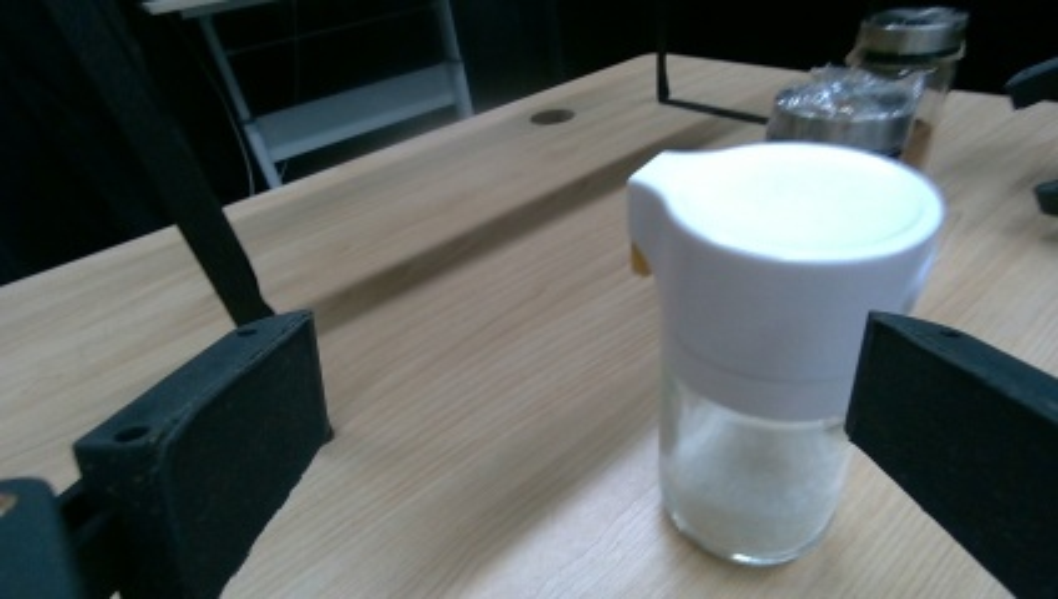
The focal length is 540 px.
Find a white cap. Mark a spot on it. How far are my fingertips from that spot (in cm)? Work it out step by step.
Where the fingertips would meet: pixel (575, 336), depth ≈ 11.4 cm
White cap: pixel (784, 230), depth ≈ 11.4 cm
Forward = object depth - fingertip depth = 11.4 - 11.4 = 0.0 cm
Right of the fingertips ≈ 4.4 cm
Down from the fingertips ≈ -2.2 cm
Total distance = sqrt(forward^2 + right^2 + down^2) = sqrt(0.0^2 + 4.4^2 + (-2.2)^2) = 4.9 cm
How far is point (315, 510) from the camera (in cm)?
22.8
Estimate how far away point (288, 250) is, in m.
0.416
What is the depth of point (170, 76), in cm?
169.6
